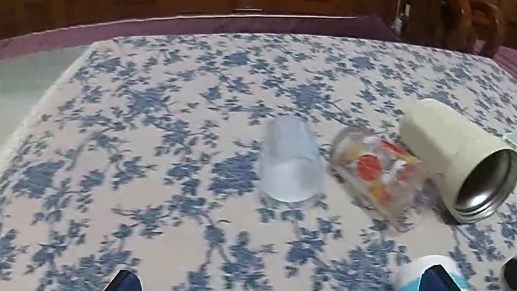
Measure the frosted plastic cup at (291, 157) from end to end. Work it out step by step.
Physical size ≈ 8.8 cm
Edge pixels: (291, 115), (291, 203)
Apparent size = 203 - 115 = 88 px
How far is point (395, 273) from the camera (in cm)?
27.3
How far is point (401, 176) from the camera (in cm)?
28.1
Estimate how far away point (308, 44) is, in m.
0.666
